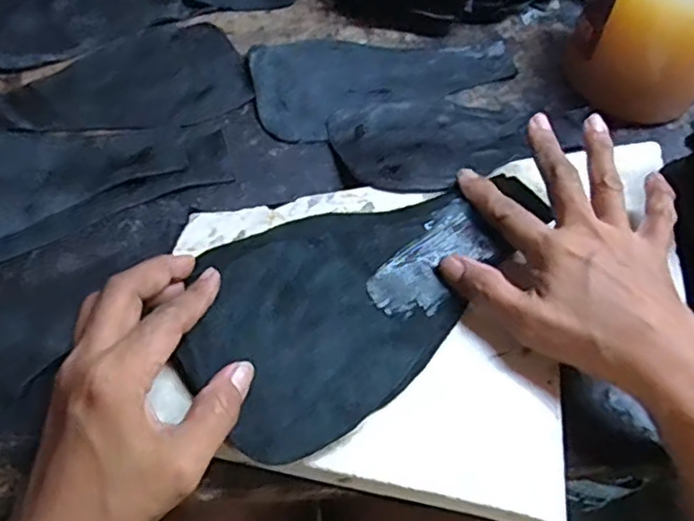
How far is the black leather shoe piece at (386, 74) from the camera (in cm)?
49.7
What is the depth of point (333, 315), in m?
0.356
